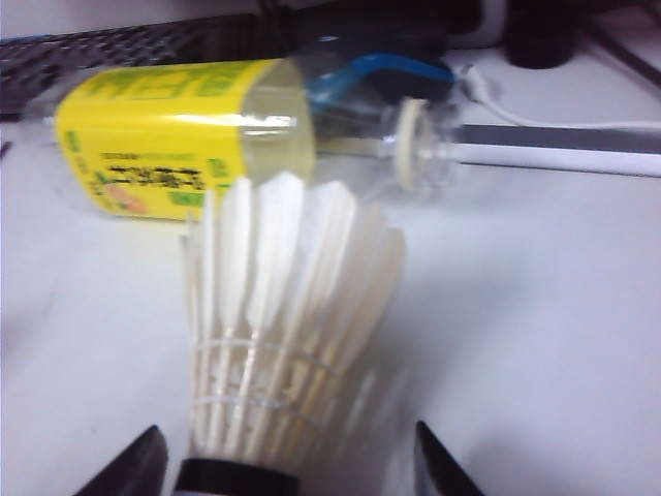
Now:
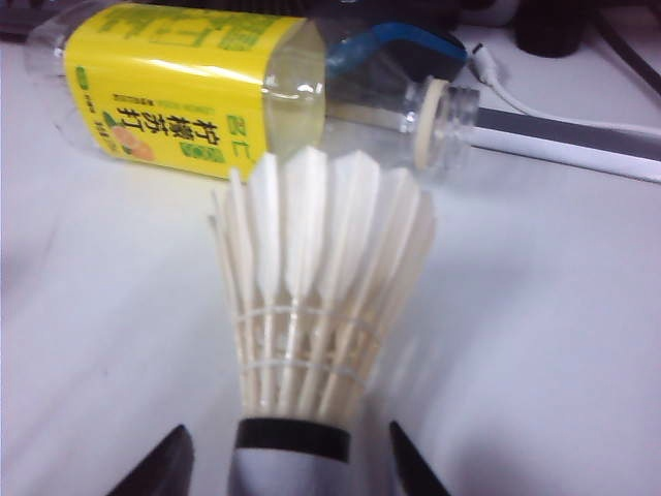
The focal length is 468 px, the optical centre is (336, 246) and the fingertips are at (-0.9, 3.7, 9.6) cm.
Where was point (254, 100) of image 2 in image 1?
[233, 142]
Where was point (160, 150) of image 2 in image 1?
[151, 202]
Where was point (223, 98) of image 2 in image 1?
[204, 143]
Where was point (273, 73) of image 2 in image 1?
[247, 113]
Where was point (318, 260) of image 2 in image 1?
[283, 291]
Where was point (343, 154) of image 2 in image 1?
[318, 184]
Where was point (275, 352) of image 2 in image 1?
[228, 388]
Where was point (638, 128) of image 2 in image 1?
[641, 124]
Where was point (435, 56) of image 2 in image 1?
[419, 80]
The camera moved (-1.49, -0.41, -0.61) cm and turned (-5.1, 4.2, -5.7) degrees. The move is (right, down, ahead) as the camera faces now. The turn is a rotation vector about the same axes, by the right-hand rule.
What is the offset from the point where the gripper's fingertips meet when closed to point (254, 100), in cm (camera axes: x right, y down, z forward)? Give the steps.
Match in image 1: (233, 142)
Lens distortion: small
With the camera's turn undone = (233, 142) rotated by (5.1, -4.2, 5.7) degrees = (207, 83)
Parallax in x = 207 - 254 = -47 px
Pixels from centre = 207 - 336 = -129 px
Depth = (focal length * move right - pixels from centre * move ahead) / parallax = (468 * (-1.49) - (-129) * (-0.61)) / (-47) = (-697.32 - 78.69) / (-47) = -776.01 / (-47) = 16.5 cm
Right of the camera = (x - centre x) * depth / focal length = (254 - 336) * 16.5 / 468 = -2.9 cm
Down from the camera = (y - centre y) * depth / focal length = (100 - 246) * 16.5 / 468 = -5.1 cm
From the fingertips = (right, down, depth) - fingertips = (-2.9, -5.1, 16.5) - (-0.9, 3.7, 9.6) = (-2.0, -8.8, 6.9) cm
Between the fingers? no
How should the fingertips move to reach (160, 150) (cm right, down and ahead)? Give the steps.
Match in image 1: (151, 202)
Lens distortion: small
With the camera's turn undone = (151, 202) rotated by (5.1, -4.2, 5.7) degrees = (115, 137)
Parallax in x = 115 - 160 = -45 px
Pixels from centre = 115 - 336 = -221 px
Depth = (focal length * move right - pixels from centre * move ahead) / parallax = (468 * (-1.49) - (-221) * (-0.61)) / (-45) = (-697.32 - 134.81) / (-45) = -832.13 / (-45) = 18.5 cm
Right of the camera = (x - centre x) * depth / focal length = (160 - 336) * 18.5 / 468 = -7.0 cm
Down from the camera = (y - centre y) * depth / focal length = (150 - 246) * 18.5 / 468 = -3.8 cm
From the fingertips = (right, down, depth) - fingertips = (-7.0, -3.8, 18.5) - (-0.9, 3.7, 9.6) = (-6.1, -7.5, 8.9) cm
Between the fingers? no
